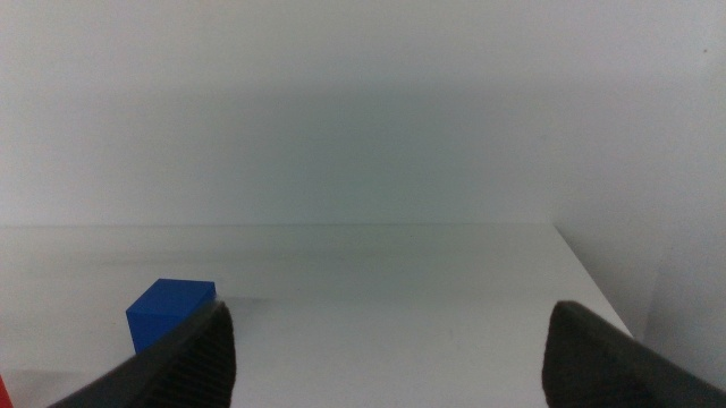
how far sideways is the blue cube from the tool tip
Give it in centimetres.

Left 15.3 centimeters

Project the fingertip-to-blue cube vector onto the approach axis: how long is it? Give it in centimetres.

About 23.4 centimeters

